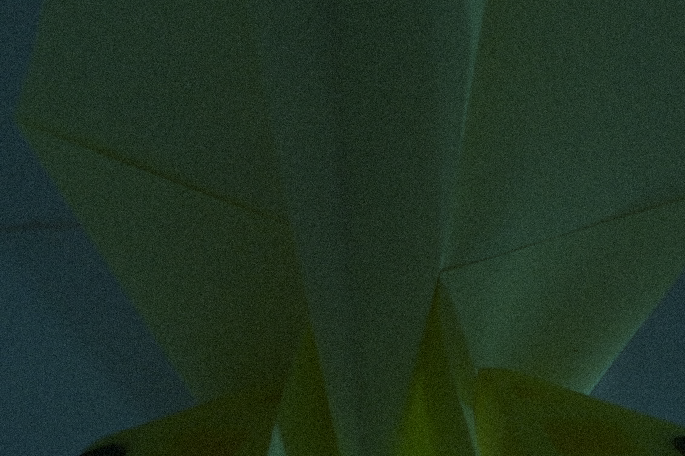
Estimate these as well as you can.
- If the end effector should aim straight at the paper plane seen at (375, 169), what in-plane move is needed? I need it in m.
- 0.003 meters left, then 0.047 meters up
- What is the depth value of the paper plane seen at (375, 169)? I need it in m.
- 0.073 meters
